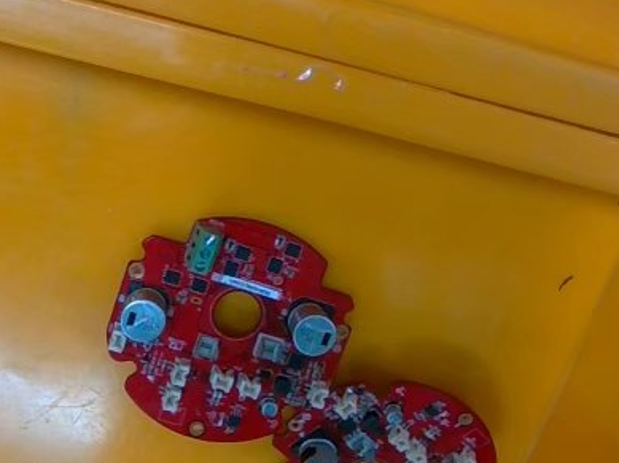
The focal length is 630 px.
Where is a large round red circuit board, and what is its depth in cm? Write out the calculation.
Position in the image: (190, 374)
Opposite edges: (118, 293), (337, 366)
Span in the image = √((337 - 118)² + (366 - 293)²) = 231 px
Physical span ≈ 9.1 cm
Distance = focal length × physical span / span in the image = 630 × 9.1 / 231 = 24.8 cm
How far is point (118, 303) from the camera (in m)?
0.241
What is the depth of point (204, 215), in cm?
24.0
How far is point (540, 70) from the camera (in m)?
0.162
